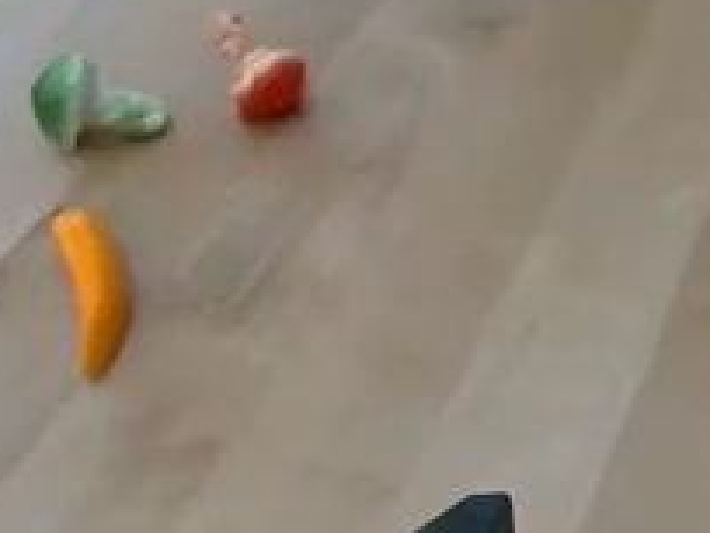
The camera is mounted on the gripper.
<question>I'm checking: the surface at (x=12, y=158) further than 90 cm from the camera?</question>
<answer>No</answer>
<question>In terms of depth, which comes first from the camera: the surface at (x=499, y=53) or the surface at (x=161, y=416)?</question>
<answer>The surface at (x=161, y=416)</answer>
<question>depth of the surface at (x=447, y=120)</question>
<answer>37.8 cm</answer>
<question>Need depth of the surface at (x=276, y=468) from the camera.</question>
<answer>29.6 cm</answer>
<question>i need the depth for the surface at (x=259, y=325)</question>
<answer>32.9 cm</answer>
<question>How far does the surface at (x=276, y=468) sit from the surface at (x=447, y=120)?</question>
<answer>13.8 cm</answer>
